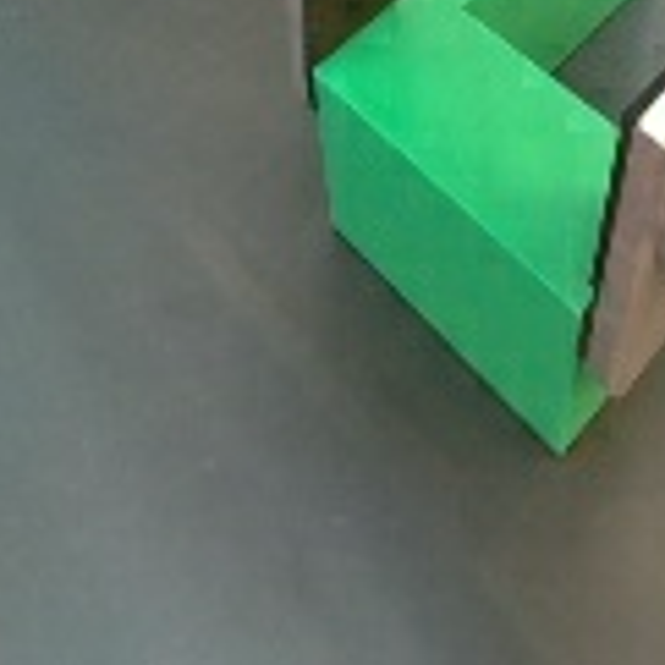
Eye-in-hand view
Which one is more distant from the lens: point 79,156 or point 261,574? Point 79,156.
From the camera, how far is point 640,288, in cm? About 12.4 cm.
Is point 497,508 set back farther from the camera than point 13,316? Nope.
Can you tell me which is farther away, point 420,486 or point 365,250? Point 365,250.
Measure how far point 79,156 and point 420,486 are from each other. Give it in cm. About 9.8 cm.
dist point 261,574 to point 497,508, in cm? About 4.0 cm.
